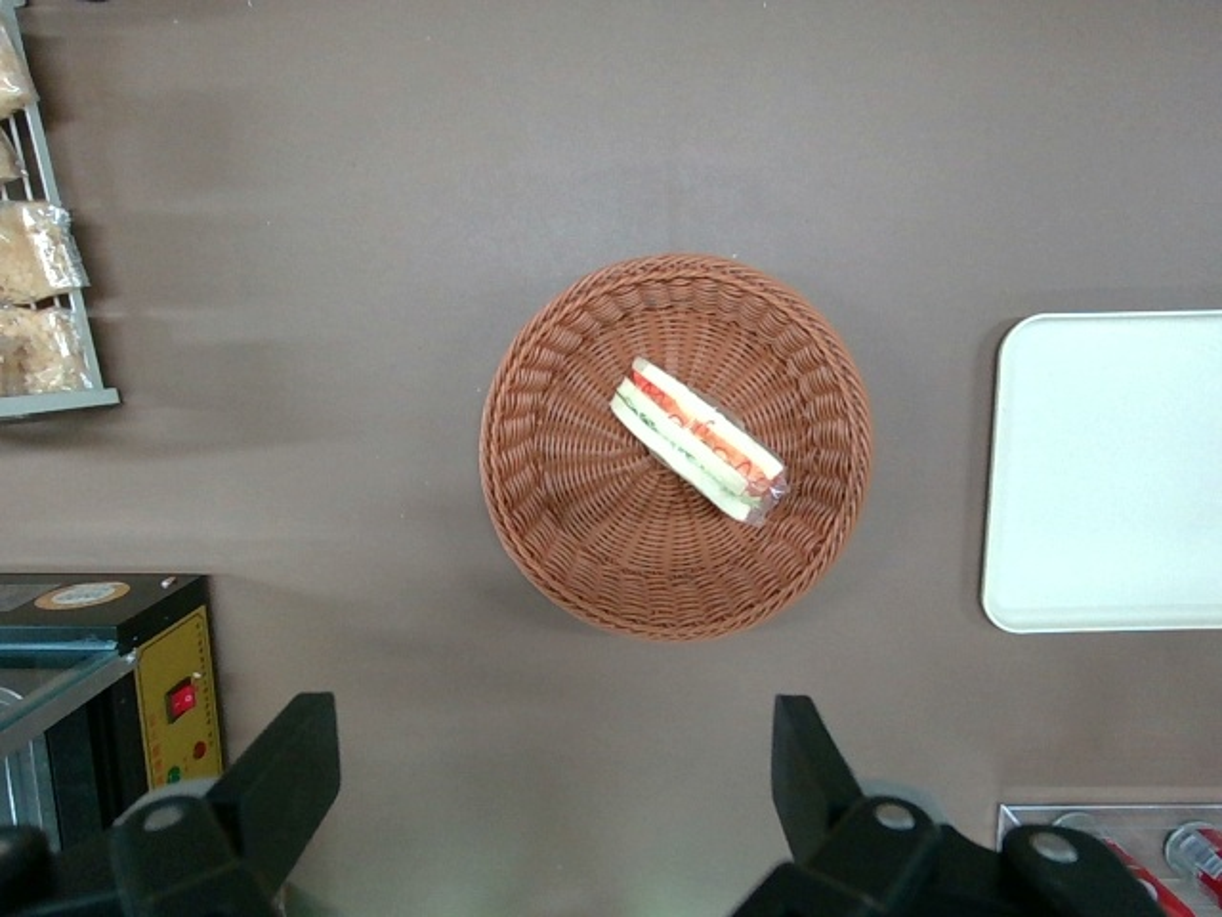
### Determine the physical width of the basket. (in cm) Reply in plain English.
I'd put it at 28.9 cm.

